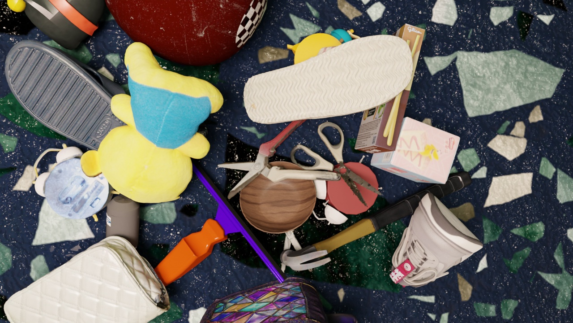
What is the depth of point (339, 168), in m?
0.639
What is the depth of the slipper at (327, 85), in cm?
62.7
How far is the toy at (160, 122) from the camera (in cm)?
55.5
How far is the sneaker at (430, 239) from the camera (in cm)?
59.7
